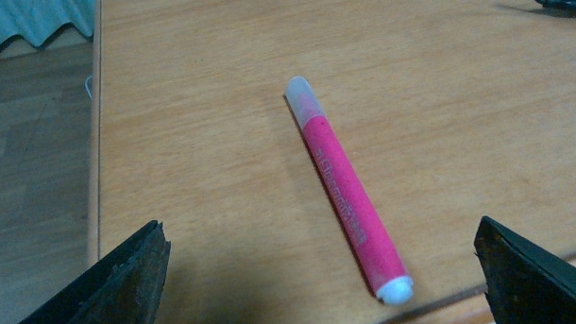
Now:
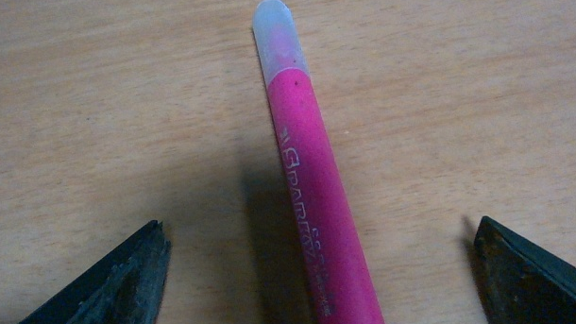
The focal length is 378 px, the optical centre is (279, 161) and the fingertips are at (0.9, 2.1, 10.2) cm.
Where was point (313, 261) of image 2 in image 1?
[349, 217]
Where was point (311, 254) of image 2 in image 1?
[346, 214]
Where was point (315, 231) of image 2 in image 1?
[347, 201]
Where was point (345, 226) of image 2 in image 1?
[365, 197]
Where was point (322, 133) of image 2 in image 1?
[342, 151]
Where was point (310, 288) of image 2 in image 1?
[348, 235]
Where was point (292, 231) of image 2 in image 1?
[330, 210]
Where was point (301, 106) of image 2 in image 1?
[327, 136]
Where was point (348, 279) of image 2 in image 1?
[372, 223]
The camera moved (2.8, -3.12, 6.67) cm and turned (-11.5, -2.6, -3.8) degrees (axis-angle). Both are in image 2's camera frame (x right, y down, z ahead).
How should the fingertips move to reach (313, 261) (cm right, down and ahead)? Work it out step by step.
Match in image 1: (349, 217)
Lens distortion: small
With the camera's turn undone = (349, 217) rotated by (11.5, 2.6, 3.8) degrees = (365, 146)
Shift in y = 146 - 261 = -115 px
Pixels from centre = 146 - 161 = -15 px
Depth = (focal length * move down - pixels from centre * move ahead) / shift = (378 * (-3.12) - (-15) * 6.67) / (-115) = (-1179.36 - (-100.05)) / (-115) = -1079.31 / (-115) = 9.4 cm
Right of the camera = (x - centre x) * depth / focal length = (313 - 279) * 9.4 / 378 = 0.8 cm
Down from the camera = (y - centre y) * depth / focal length = (261 - 161) * 9.4 / 378 = 2.5 cm
From the fingertips = (right, down, depth) - fingertips = (0.8, 2.5, 9.4) - (0.9, 2.1, 10.2) = (-0.1, 0.4, -0.8) cm
Would closing now pinch that exact spot? yes
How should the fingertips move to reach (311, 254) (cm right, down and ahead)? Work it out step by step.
Match in image 1: (346, 214)
Lens distortion: small
With the camera's turn undone = (346, 214) rotated by (11.5, 2.6, 3.8) degrees = (362, 143)
Shift in y = 143 - 254 = -111 px
Pixels from centre = 143 - 161 = -18 px
Depth = (focal length * move down - pixels from centre * move ahead) / shift = (378 * (-3.12) - (-18) * 6.67) / (-111) = (-1179.36 - (-120.06)) / (-111) = -1059.3 / (-111) = 9.5 cm
Right of the camera = (x - centre x) * depth / focal length = (311 - 279) * 9.5 / 378 = 0.8 cm
Down from the camera = (y - centre y) * depth / focal length = (254 - 161) * 9.5 / 378 = 2.3 cm
From the fingertips = (right, down, depth) - fingertips = (0.8, 2.3, 9.5) - (0.9, 2.1, 10.2) = (-0.1, 0.2, -0.7) cm
Would closing now pinch that exact spot? yes
